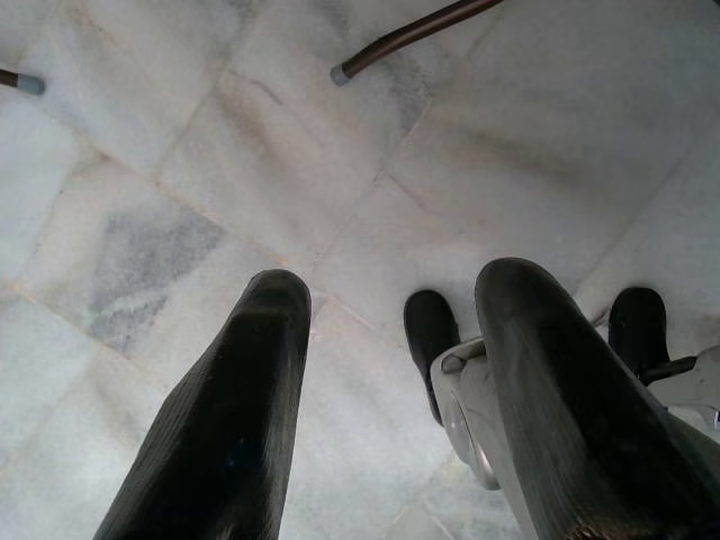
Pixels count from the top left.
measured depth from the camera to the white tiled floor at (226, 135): 67.8 cm
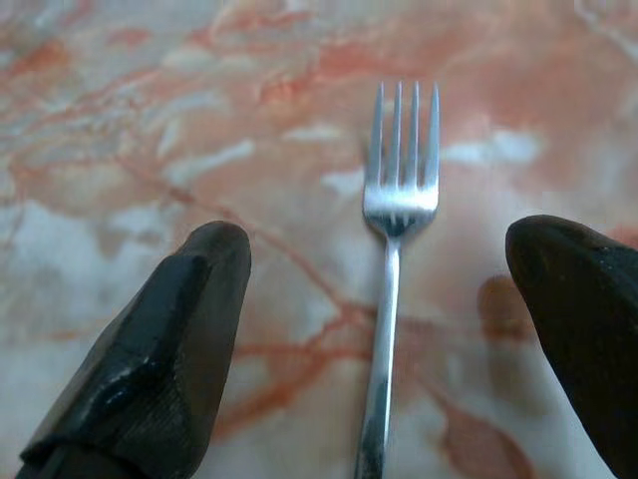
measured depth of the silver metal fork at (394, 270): 11.8 cm
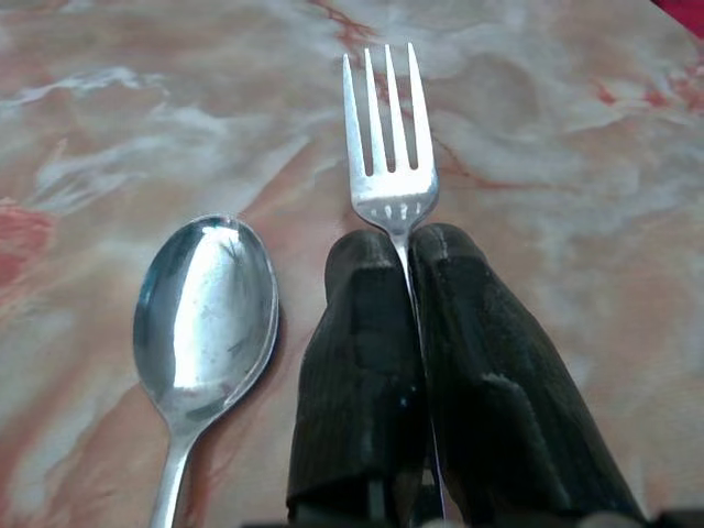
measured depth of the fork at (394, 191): 12.7 cm
